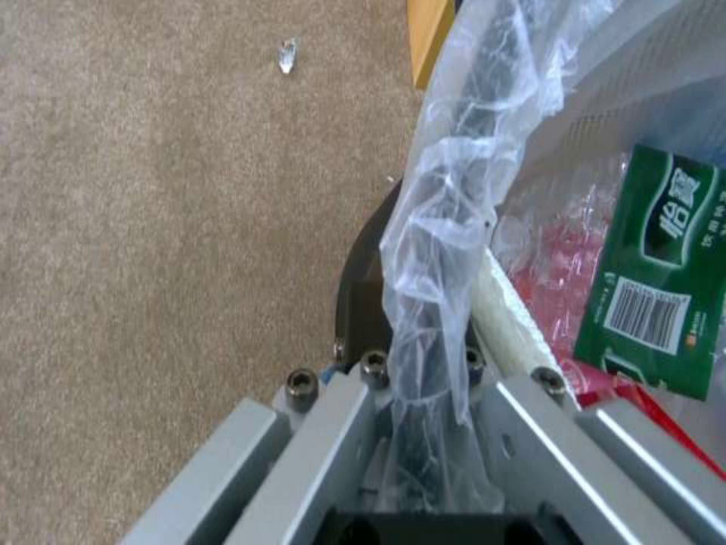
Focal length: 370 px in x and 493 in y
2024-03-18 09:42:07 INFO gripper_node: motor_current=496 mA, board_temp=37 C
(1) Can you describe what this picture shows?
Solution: A metal gripper is beside a clear plastic bag holding a green-labelled item and other clear and red plastic packaging, above a brown carpet with a small clear piece lying on it.
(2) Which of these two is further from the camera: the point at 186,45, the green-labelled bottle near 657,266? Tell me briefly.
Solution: That's the point at 186,45.
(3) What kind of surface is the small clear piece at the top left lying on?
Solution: A brown carpet.
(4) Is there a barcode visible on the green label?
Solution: Yes, a barcode is printed on the green label.
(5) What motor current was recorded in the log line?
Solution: The log line recorded a motor current of 496 mA.
